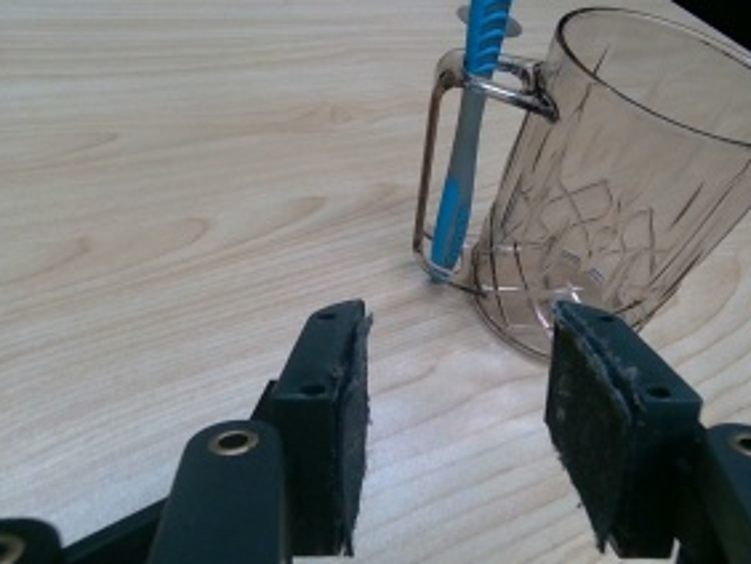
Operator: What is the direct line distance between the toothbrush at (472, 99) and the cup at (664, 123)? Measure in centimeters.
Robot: approximately 5.6 centimeters
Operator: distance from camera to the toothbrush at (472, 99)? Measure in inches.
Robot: approximately 6.8 inches
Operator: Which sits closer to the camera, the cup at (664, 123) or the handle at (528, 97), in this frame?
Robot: the cup
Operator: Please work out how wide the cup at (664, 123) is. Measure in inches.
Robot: approximately 3.1 inches
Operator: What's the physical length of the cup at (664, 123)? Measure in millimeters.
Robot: approximately 117 millimeters
